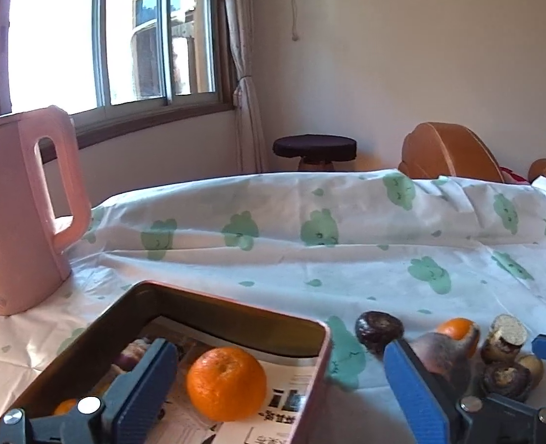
- Estimate how far from the lens the spot at (485, 73) is.
- 172 cm.
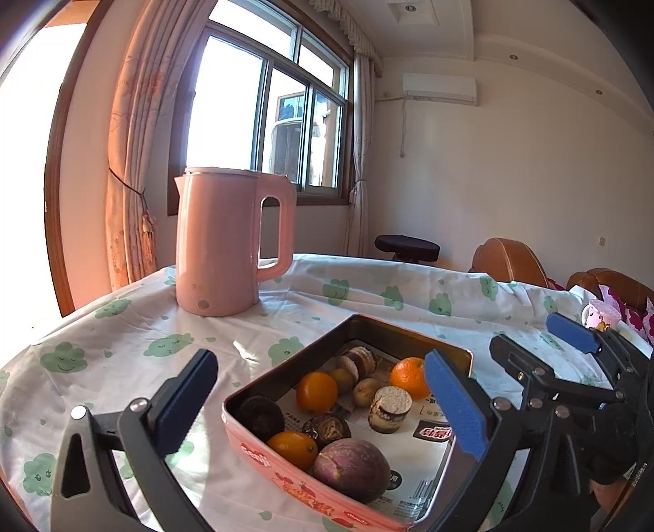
- Estimate how far from the lens the fruit tin at (407, 335) is.
- 26 cm.
